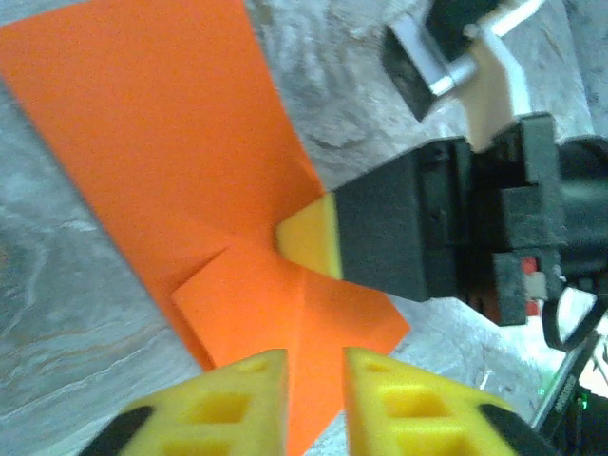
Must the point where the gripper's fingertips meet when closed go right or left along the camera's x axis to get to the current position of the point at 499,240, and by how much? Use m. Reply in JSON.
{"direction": "right", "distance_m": 0.061}

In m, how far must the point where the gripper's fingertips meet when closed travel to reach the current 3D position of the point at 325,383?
0.106

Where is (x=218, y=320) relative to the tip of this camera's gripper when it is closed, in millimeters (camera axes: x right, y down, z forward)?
(-39, 4, 64)

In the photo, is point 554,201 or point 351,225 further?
point 351,225

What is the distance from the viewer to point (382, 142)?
0.732ft

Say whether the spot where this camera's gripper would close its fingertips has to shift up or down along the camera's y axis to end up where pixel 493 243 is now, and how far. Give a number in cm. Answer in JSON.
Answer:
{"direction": "up", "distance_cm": 3.0}

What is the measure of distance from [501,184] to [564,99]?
342mm

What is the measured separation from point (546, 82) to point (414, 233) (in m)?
0.328

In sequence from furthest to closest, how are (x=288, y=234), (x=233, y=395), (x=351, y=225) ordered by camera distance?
(x=288, y=234)
(x=351, y=225)
(x=233, y=395)

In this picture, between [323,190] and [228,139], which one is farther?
[323,190]

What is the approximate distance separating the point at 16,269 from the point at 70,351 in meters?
0.033

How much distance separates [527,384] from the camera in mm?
309

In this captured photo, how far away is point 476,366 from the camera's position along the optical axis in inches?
10.51

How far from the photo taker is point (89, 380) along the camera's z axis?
13.0 centimetres

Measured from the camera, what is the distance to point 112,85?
14.0 cm

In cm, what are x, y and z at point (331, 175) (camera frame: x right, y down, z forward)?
(1.2, -2.8, 19.9)

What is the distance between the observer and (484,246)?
0.435 feet

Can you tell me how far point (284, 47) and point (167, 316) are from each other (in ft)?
0.454

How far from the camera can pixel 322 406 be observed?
0.187m

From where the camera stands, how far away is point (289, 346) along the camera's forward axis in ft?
0.582

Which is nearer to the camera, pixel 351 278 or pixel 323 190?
pixel 351 278

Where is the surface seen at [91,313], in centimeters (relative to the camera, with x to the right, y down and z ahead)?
(-7.7, 3.0, 13.2)

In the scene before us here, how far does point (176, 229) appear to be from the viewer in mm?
150

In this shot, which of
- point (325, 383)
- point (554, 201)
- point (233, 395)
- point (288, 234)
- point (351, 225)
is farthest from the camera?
point (325, 383)

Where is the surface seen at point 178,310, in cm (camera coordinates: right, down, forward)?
(-5.2, 3.3, 14.9)

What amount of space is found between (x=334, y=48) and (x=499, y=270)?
0.150m

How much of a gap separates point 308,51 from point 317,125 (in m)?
0.039
